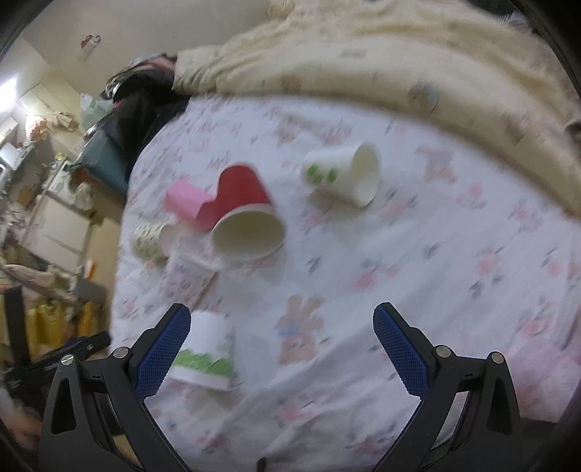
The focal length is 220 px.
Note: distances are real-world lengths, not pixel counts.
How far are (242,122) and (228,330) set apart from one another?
44.6 cm

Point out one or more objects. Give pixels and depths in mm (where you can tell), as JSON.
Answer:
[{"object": "pink box", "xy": [185, 200], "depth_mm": 318}, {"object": "red cup", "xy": [247, 222], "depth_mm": 234}, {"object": "cream duvet", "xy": [363, 55]}, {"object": "green band", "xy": [206, 363]}, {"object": "yellow-print cup", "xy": [151, 240], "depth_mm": 311}]

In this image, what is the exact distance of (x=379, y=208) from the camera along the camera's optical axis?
0.24 metres

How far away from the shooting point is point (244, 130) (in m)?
0.44

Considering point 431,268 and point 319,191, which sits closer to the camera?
point 431,268

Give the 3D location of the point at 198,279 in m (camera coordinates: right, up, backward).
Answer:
(-0.103, -0.046, -0.259)

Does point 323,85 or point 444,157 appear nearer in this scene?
point 444,157

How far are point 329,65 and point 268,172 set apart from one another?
0.24 m

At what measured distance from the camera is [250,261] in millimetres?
280

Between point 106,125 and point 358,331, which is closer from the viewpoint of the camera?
point 358,331

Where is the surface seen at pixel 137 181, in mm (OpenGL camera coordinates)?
(-408, 170, -520)

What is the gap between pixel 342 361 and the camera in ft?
0.60

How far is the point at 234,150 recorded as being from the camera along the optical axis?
0.42 metres

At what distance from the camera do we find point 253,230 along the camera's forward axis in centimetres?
24.8

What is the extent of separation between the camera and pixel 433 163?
22.3 cm

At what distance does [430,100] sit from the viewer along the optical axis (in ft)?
0.70

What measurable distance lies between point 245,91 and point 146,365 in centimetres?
64.0

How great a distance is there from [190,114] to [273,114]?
16.57 inches
